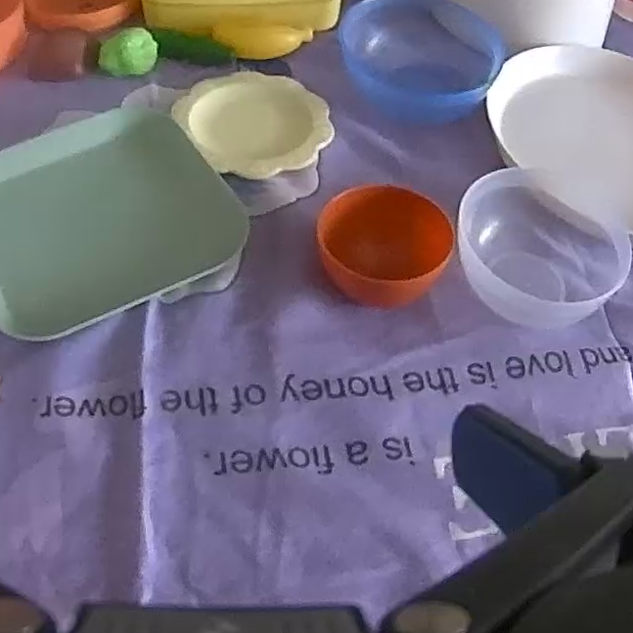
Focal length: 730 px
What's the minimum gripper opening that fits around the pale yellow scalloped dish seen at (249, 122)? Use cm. I'd put it at 8.9 centimetres.
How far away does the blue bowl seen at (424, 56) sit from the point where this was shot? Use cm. Roughly 48.6 centimetres from the viewpoint.
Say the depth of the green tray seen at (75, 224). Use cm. It's roughly 39.6 centimetres from the lens.
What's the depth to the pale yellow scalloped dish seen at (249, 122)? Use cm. 45.0 centimetres or so.
